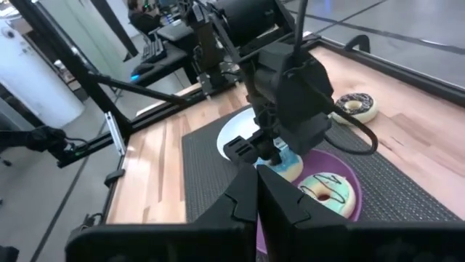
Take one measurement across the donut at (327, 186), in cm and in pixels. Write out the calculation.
Physical size: about 7.2 cm
Edges: (310, 176), (354, 205)
Apparent size = sqrt((354 - 310)^2 + (205 - 176)^2) = 53 px
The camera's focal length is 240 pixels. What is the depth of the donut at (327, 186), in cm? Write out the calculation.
Depth = focal length * physical size / apparent size = 240 * 7.2 / 53 = 32.6 cm
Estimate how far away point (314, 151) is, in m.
0.421
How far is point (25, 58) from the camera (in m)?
3.174
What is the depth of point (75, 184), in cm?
230.7
